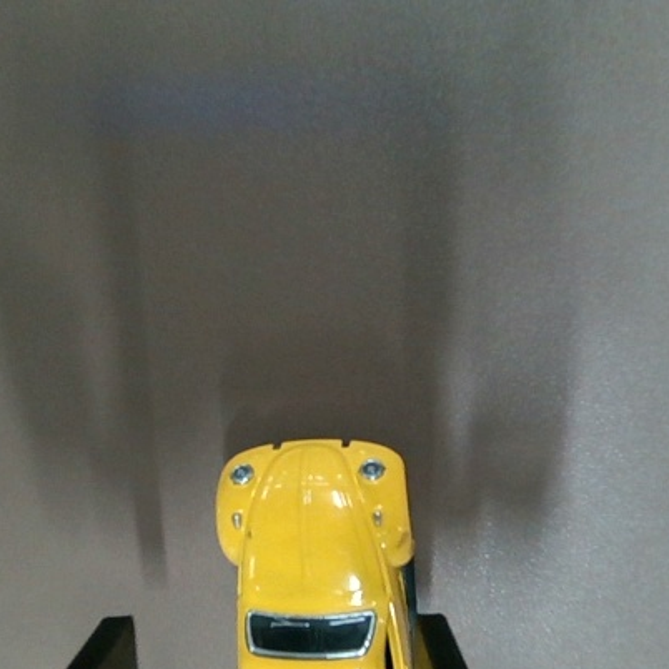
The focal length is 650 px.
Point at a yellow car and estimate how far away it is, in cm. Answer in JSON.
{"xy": [312, 523], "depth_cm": 13.7}
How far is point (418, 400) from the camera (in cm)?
15.9
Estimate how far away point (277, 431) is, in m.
0.17
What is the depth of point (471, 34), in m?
0.14
